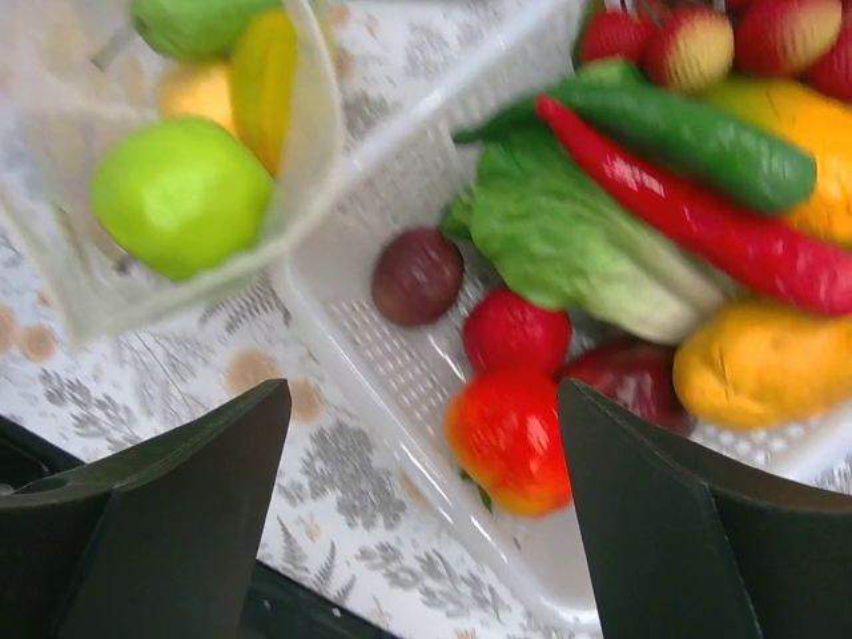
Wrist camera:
Question: Suppose the lens is sharp at the distance of the yellow fruit at (193, 89). Is the green apple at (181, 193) blurry from being behind the focus or in front of the focus?
Answer: In front of the focus

Question: If the red chili at (803, 272) were moved slightly rightward in the frame, would it get farther from the yellow fruit at (193, 89) in the image?
Answer: Yes

Question: If the image were mirrored left-to-right, which side would the yellow fruit at (193, 89) be on relative to the red chili at (803, 272), left or right?
Answer: Right

Question: To make the red fruit at (507, 329) bump the green apple by a sideways shove, should the shove go rightward or leftward, as the camera sees it?
Answer: Leftward

Question: If a spotlight sweeping sideways lit the green apple first and then the red fruit at (507, 329), which way was it moving, left or right?
Answer: Right

